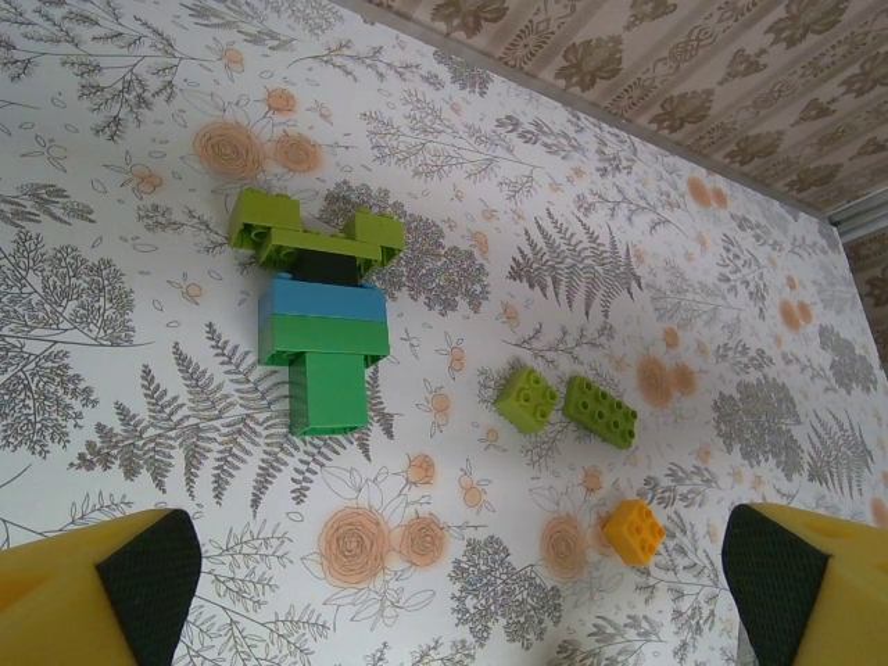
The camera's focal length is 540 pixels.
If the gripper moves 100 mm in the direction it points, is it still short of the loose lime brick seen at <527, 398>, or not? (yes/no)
Yes

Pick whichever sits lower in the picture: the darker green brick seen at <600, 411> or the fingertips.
The fingertips

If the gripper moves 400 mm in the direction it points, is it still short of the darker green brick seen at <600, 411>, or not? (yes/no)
No

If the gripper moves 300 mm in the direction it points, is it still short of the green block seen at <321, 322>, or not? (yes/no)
No

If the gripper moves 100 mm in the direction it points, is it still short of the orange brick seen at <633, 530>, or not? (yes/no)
Yes

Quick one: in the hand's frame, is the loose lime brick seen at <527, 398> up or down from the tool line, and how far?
Down by 121 mm

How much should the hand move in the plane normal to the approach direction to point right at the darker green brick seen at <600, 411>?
Right by 108 mm / down by 151 mm

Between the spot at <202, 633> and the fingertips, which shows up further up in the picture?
The fingertips

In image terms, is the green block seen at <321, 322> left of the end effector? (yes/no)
Yes

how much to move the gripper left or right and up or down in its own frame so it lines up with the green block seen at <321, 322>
Left by 69 mm / down by 45 mm

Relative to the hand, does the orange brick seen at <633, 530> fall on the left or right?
right

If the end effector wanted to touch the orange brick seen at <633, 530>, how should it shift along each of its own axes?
Right by 122 mm / down by 207 mm / forward by 200 mm

